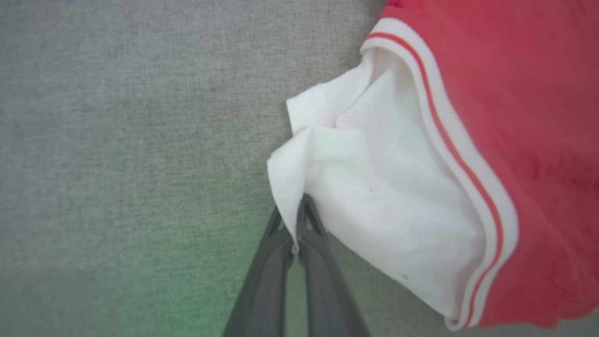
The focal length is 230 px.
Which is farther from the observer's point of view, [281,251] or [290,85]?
[290,85]

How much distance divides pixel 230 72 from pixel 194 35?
2.6 cm

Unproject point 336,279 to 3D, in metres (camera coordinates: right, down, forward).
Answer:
(0.010, 0.031, 0.060)

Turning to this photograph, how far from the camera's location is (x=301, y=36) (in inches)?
4.45

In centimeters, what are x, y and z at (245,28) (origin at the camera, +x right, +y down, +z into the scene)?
(-2.5, -6.4, 11.1)

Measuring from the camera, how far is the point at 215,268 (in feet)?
0.321

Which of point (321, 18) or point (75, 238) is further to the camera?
point (321, 18)

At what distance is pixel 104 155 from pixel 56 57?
0.055 meters

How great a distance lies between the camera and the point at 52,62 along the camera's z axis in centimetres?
10.2

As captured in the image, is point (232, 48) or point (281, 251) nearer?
point (281, 251)

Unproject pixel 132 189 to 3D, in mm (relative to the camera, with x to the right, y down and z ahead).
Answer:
(-71, 12, 98)

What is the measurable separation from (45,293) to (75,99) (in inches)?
3.33

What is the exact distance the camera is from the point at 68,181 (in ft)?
0.313

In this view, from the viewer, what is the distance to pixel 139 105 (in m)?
0.102

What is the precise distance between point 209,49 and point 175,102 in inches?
1.18

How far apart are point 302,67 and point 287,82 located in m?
0.011

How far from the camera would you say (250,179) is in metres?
0.103

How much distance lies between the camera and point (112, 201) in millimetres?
96

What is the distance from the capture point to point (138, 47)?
10.6 centimetres

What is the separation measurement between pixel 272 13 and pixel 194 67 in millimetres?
47

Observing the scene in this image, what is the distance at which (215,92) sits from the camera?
10.6cm
